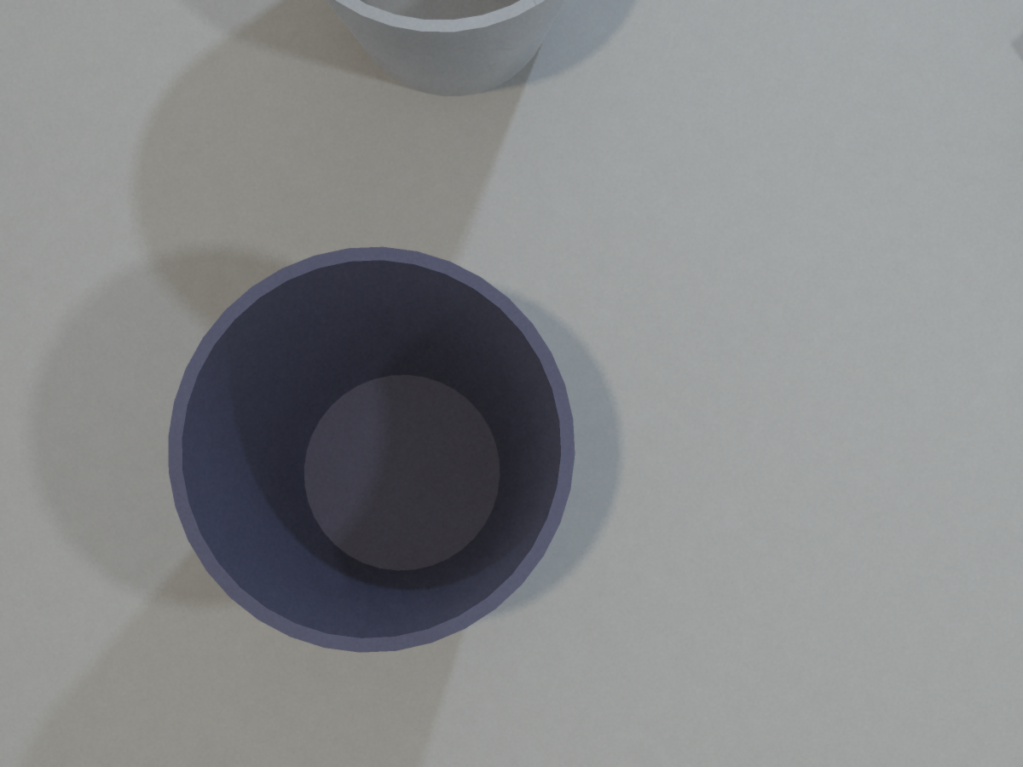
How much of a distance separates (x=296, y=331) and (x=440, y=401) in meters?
0.071

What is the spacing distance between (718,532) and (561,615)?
0.051m

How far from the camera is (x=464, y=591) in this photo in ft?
1.017

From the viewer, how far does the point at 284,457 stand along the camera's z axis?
362 millimetres

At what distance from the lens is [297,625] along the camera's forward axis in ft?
0.935

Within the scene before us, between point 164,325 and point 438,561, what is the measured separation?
0.105m

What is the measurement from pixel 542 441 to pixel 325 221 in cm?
12.0

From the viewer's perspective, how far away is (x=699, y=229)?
39.5cm

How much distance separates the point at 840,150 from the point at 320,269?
0.179 meters

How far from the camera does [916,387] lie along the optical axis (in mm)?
389

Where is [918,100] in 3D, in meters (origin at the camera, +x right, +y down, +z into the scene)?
(0.122, -0.085, 0.400)

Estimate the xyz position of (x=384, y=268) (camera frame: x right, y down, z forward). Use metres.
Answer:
(-0.028, -0.026, 0.300)

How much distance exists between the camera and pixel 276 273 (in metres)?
0.294

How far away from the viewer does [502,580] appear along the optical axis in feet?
0.948

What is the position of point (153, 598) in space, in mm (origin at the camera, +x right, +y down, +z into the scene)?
(-101, 61, 380)

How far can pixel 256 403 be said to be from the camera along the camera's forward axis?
0.331m

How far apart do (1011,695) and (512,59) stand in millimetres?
227

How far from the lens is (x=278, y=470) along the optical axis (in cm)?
35.6
